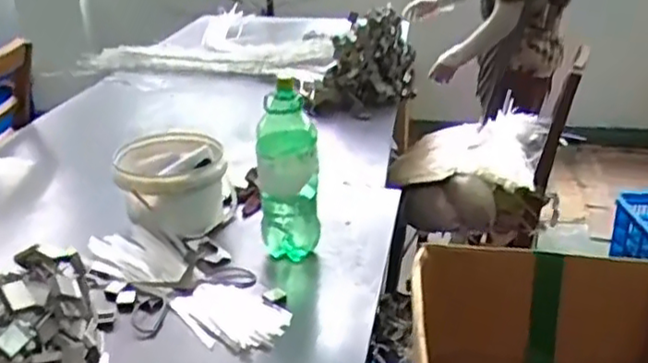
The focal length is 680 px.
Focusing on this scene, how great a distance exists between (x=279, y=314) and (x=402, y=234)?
0.98 metres

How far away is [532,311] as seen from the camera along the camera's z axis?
3.956 feet

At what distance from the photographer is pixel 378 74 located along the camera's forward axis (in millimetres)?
2352

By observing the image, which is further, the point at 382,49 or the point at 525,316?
the point at 382,49

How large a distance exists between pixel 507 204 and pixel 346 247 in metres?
0.78

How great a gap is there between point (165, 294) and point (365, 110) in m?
1.23

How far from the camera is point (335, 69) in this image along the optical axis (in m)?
2.28

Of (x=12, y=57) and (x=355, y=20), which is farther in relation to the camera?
(x=355, y=20)

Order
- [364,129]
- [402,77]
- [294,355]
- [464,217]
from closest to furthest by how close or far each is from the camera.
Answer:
1. [294,355]
2. [464,217]
3. [364,129]
4. [402,77]

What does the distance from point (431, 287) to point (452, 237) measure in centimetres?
77.9

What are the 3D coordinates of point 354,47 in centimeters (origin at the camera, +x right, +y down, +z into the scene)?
(11.4, -49.4, 248.4)

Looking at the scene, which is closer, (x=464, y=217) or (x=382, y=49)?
(x=464, y=217)

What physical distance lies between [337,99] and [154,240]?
1069 millimetres

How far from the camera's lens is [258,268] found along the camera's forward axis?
120.1cm

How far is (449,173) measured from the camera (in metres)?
1.94

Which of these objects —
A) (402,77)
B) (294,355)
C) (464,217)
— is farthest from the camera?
(402,77)

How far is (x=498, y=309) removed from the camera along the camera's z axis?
1.22 meters

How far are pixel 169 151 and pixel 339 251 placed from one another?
497mm

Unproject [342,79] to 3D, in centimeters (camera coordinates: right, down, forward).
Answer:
(6.5, -34.8, 230.2)

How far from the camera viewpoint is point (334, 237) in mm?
1317

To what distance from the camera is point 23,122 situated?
203.9cm

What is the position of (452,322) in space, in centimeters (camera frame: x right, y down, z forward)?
(24.0, 26.4, 125.9)

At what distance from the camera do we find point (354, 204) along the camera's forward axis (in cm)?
139.9
